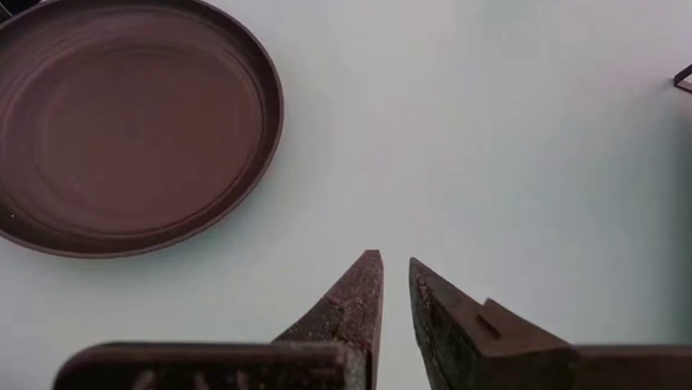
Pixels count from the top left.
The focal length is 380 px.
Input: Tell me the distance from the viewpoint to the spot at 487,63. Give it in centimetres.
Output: Approximately 32.4cm.
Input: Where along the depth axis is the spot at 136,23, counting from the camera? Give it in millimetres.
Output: Approximately 286mm.
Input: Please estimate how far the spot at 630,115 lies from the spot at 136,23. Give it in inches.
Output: Approximately 16.0in.
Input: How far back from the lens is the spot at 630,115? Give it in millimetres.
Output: Approximately 327mm.
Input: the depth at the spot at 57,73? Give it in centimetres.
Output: Approximately 26.3cm.
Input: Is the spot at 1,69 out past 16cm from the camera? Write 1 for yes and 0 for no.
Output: 1
